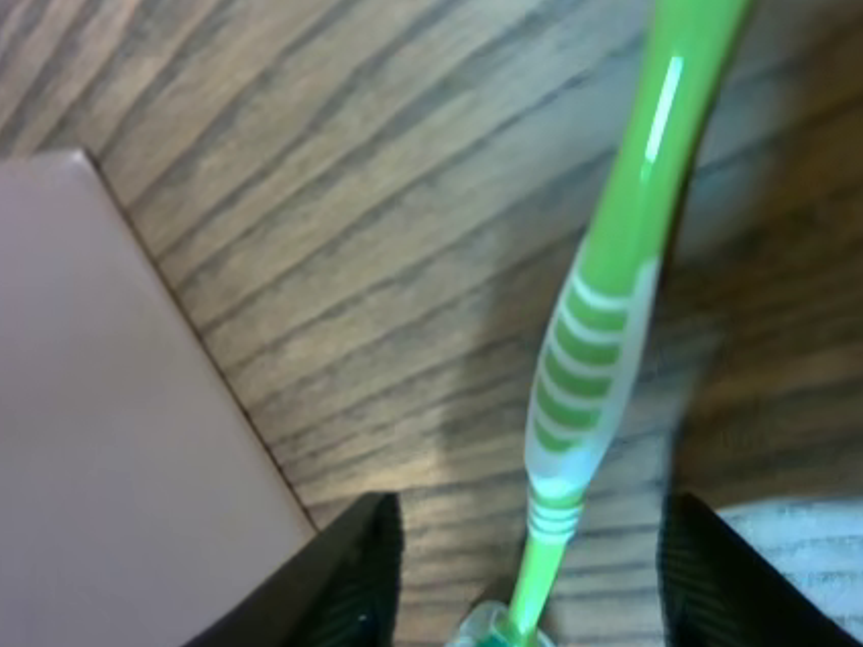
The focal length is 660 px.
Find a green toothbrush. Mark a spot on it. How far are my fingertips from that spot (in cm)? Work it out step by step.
Where the fingertips would meet: pixel (517, 532), depth ≈ 9.5 cm
Green toothbrush: pixel (591, 355), depth ≈ 8.6 cm
Forward = object depth - fingertip depth = 8.6 - 9.5 = -0.9 cm
Right of the fingertips ≈ 1.0 cm
Down from the fingertips ≈ -2.6 cm
Straight-line distance = sqrt(forward^2 + right^2 + down^2) = sqrt((-0.9)^2 + 1.0^2 + (-2.6)^2) = 2.9 cm
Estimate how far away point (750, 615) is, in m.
0.060
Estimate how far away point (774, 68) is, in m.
0.075
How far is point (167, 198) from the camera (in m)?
0.114
